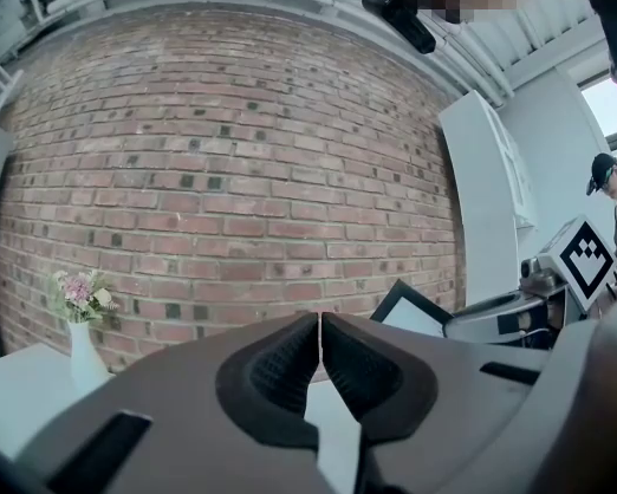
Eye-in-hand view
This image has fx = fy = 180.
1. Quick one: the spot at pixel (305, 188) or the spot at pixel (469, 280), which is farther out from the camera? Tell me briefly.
That's the spot at pixel (469, 280).
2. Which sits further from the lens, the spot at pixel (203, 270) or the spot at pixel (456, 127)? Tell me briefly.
The spot at pixel (456, 127), I'd say.
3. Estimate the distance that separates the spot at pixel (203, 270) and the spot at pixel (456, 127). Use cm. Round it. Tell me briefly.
I'd say 131 cm.
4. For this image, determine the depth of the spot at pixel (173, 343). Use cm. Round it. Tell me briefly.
That's 41 cm.
